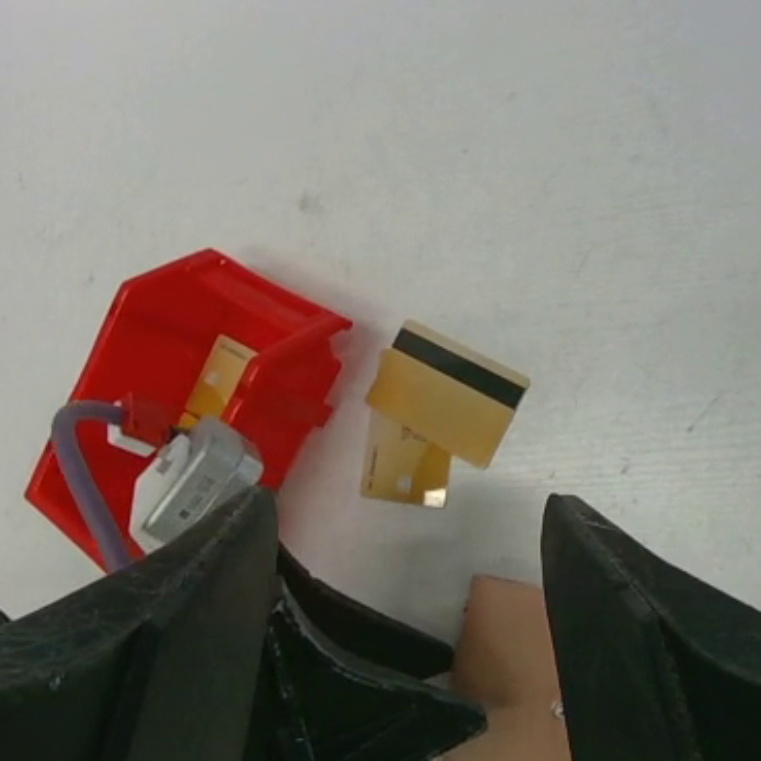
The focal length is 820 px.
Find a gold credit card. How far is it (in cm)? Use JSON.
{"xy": [407, 469], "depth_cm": 44.6}
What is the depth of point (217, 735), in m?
0.105
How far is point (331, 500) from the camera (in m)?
0.466
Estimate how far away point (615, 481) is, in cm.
39.3
